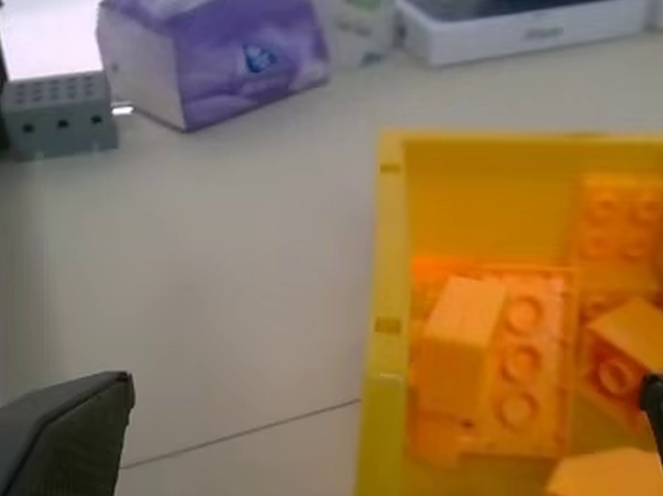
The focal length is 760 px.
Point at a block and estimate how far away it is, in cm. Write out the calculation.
Location: (631, 342)
Opposite edges: (596, 403), (659, 307)
Apparent size = sqrt((659 - 596)**2 + (403 - 307)**2) = 115 px
Actual size ~ 3.9 cm
Depth = focal length * actual size / apparent size = 760 * 3.9 / 115 = 25.8 cm
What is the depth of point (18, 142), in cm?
42.3
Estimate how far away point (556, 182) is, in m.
0.278
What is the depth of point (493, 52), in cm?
51.6
